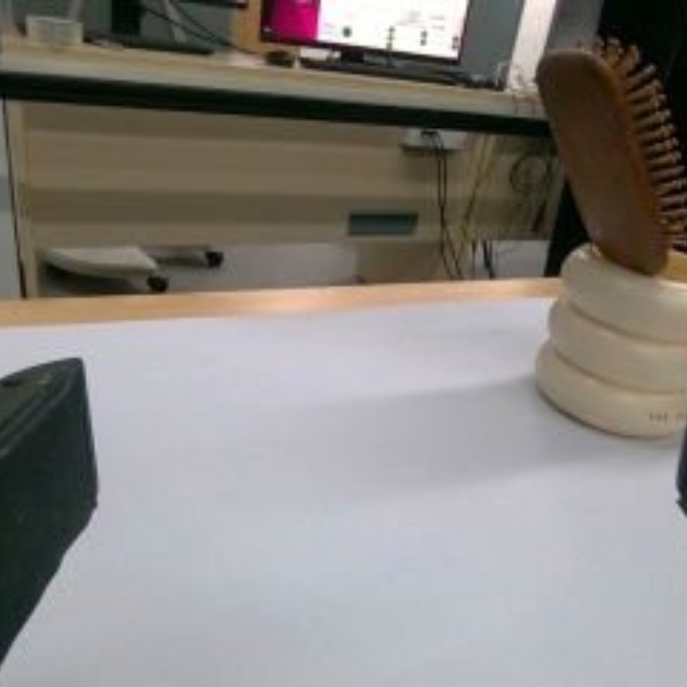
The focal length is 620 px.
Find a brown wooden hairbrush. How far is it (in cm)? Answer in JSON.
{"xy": [602, 95], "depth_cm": 29.2}
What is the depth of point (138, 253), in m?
2.029
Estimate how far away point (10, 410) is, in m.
0.076
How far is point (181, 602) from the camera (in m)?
0.233
